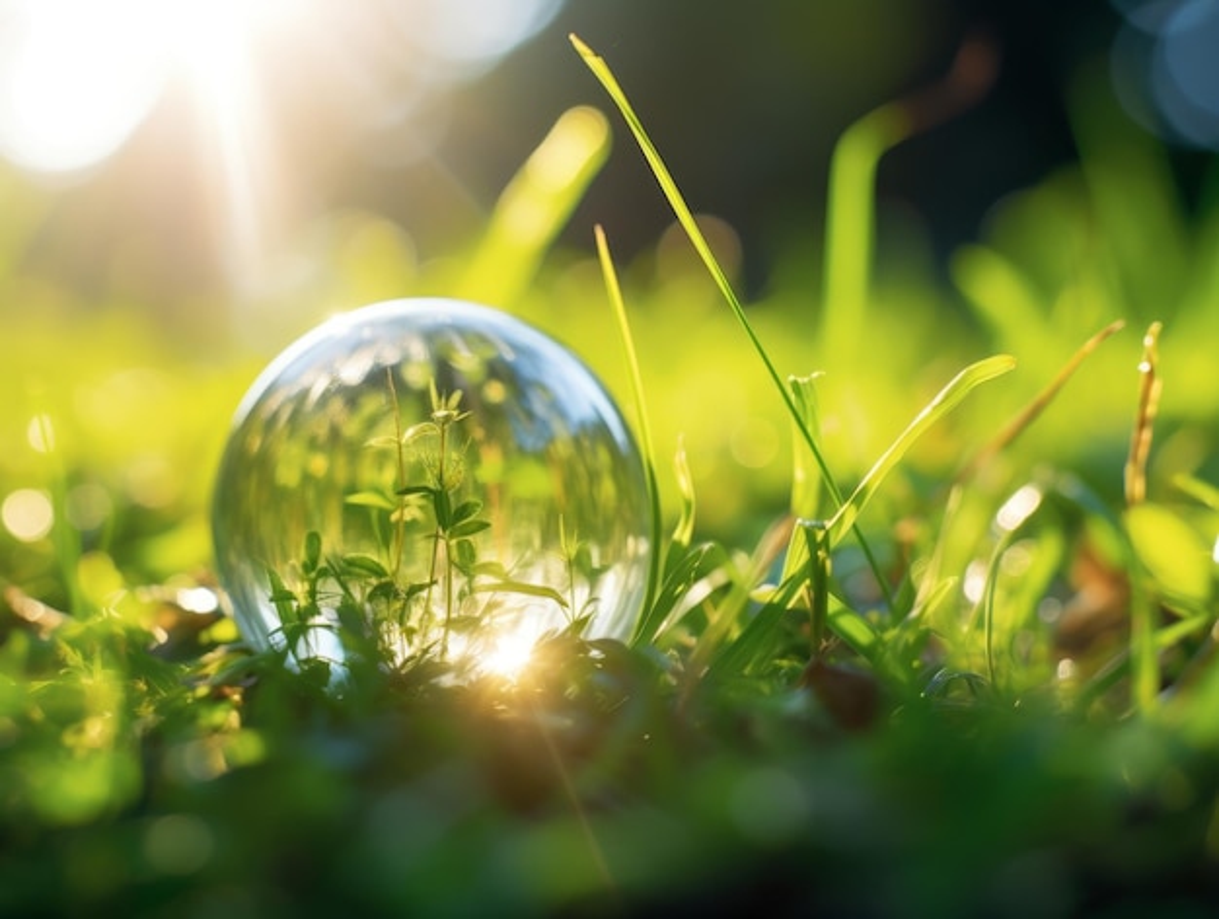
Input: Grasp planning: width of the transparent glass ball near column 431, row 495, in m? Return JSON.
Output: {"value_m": 0.064}
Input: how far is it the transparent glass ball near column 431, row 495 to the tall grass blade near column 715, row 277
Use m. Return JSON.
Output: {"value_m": 0.052}
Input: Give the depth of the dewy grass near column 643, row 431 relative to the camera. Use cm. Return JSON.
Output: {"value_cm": 31.9}
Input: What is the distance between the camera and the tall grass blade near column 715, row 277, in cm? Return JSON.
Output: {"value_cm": 29.8}
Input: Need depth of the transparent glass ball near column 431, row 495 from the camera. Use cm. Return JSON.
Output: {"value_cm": 29.5}
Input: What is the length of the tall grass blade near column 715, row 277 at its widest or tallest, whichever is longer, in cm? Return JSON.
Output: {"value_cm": 9.3}
